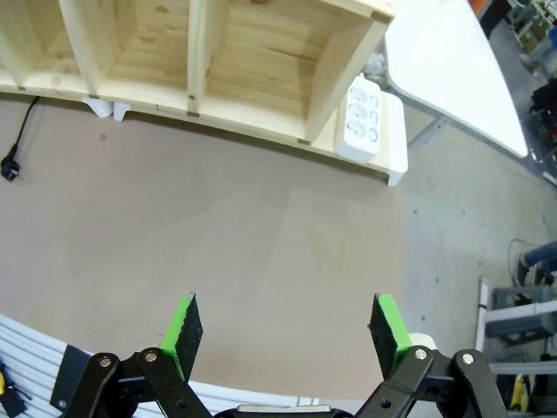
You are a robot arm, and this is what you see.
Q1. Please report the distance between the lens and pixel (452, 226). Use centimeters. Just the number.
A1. 179.4

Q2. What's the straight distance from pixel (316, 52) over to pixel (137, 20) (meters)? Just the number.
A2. 0.353

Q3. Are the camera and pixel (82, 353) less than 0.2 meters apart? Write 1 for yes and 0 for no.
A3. 0

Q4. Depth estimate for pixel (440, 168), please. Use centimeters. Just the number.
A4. 192.7

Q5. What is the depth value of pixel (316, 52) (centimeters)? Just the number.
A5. 53.8

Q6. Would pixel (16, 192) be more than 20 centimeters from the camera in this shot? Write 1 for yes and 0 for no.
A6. 1

